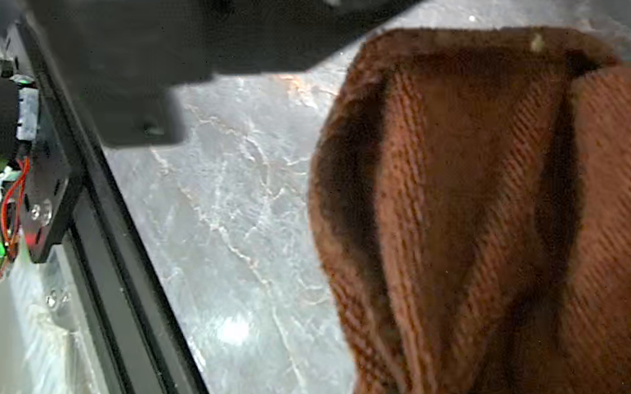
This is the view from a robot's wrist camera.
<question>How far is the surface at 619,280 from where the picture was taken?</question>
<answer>The depth of the surface at 619,280 is 8.2 cm.</answer>
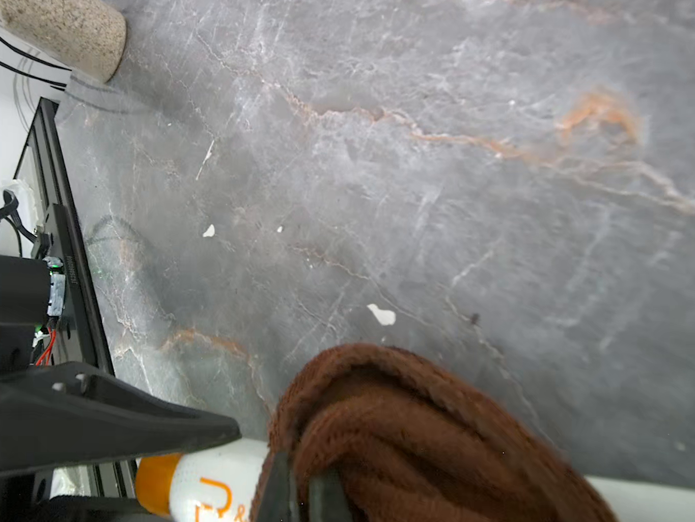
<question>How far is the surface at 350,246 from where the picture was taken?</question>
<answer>The depth of the surface at 350,246 is 14.1 cm.</answer>
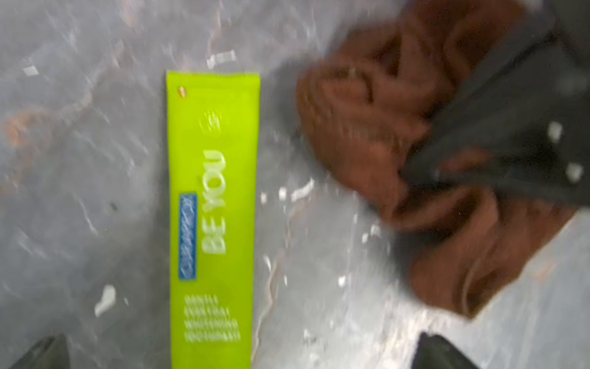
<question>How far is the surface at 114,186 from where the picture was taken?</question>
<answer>The depth of the surface at 114,186 is 18.4 cm.</answer>
